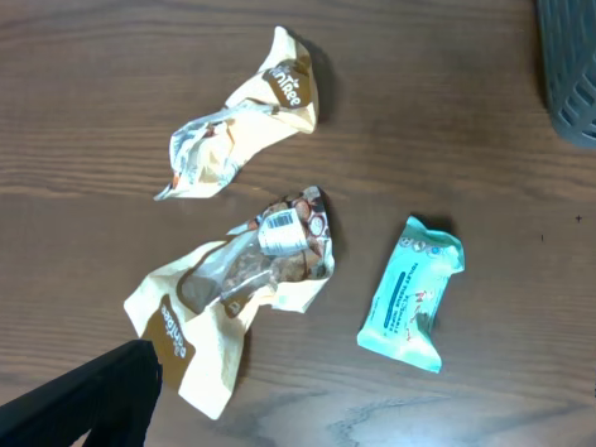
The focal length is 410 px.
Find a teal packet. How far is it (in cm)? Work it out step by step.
Position in the image: (427, 259)
Endpoints: (396, 359), (447, 234)
Size in the image = √((447 − 396)² + (359 − 234)²) = 135 px
True size ≈ 11.3 cm
Distance = focal length × true size ÷ size in the image = 410 × 11.3 ÷ 135 = 34.3 cm
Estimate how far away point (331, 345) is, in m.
0.381
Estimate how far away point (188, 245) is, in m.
0.417
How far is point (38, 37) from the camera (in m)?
0.497
